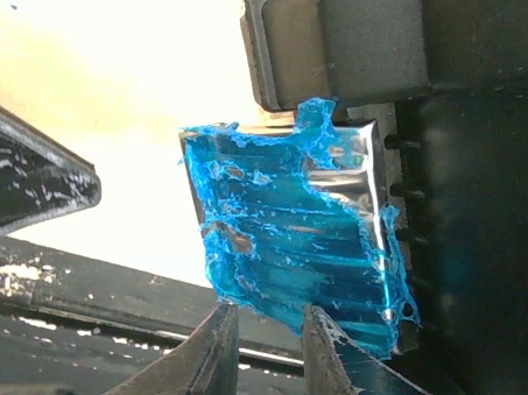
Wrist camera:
> Determine if the end effector, advanced 0.05 m along its pointing direction, would still be short of the blue latch at pixel column 288, row 225.
No
